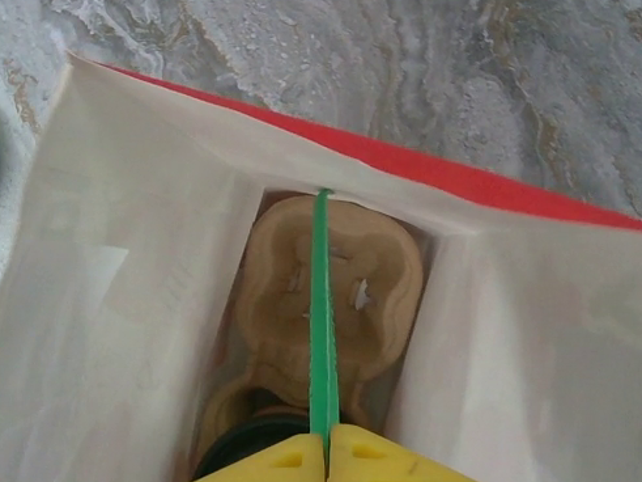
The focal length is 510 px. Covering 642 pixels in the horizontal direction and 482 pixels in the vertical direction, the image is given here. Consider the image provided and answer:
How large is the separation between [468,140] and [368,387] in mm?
176

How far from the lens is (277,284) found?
0.32m

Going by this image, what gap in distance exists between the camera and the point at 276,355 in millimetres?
312

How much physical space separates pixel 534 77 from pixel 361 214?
15.6cm

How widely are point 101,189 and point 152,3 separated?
285mm

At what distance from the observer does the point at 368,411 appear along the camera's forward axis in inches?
12.98

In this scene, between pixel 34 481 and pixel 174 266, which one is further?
pixel 174 266

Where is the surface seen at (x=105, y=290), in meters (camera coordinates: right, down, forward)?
(-0.058, 0.013, 0.137)

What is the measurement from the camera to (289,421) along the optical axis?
248 millimetres

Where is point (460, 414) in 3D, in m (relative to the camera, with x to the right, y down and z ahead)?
(0.054, 0.067, 0.193)

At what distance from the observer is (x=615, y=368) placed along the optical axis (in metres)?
0.10

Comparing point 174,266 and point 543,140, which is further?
point 543,140

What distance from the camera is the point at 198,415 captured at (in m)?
0.29

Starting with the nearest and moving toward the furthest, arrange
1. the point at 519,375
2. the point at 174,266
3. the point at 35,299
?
1. the point at 35,299
2. the point at 519,375
3. the point at 174,266

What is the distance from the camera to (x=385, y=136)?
34.7cm

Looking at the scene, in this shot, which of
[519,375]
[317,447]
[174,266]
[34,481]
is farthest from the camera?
[174,266]

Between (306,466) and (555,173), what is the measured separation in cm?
32.3

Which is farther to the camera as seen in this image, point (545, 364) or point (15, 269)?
point (545, 364)

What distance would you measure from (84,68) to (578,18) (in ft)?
1.15

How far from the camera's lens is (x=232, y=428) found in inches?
9.69

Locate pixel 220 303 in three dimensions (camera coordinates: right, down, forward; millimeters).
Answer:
(-55, 34, 278)

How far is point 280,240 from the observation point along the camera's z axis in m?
0.31

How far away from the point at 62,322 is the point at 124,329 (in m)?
0.04
